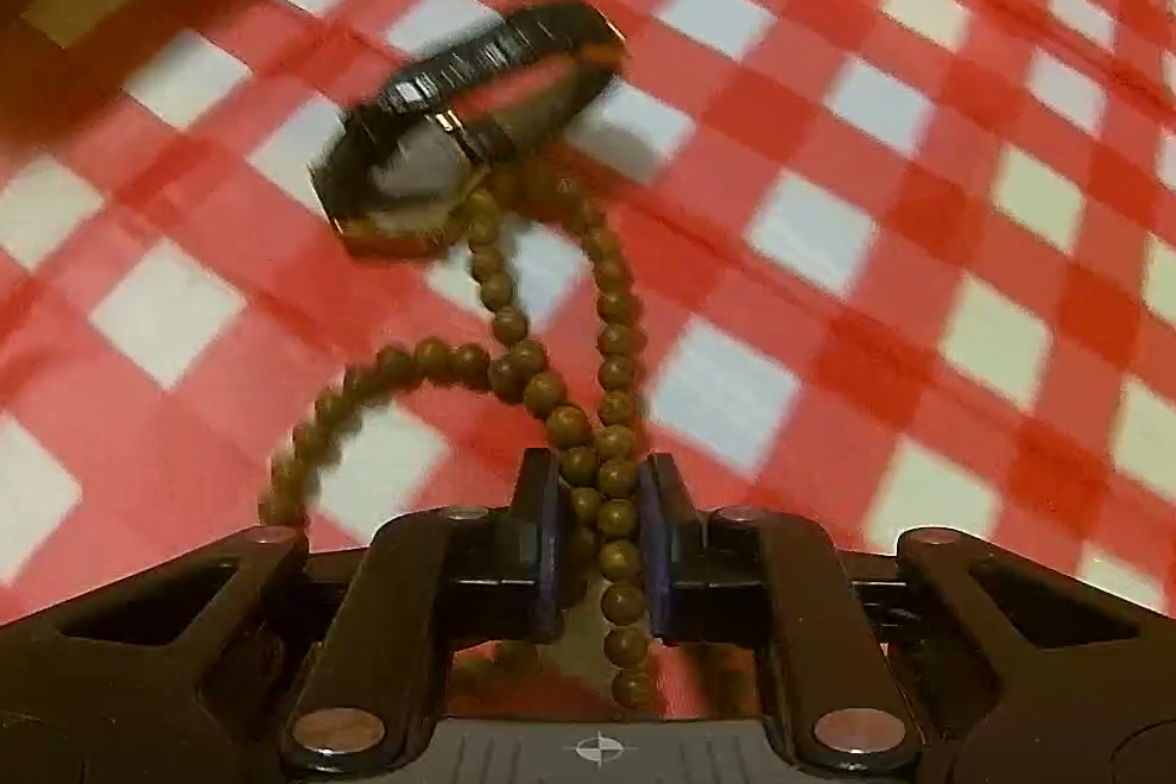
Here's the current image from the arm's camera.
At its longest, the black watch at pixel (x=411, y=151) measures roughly 7.2 cm.
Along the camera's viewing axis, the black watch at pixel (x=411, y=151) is 18.2 cm out.
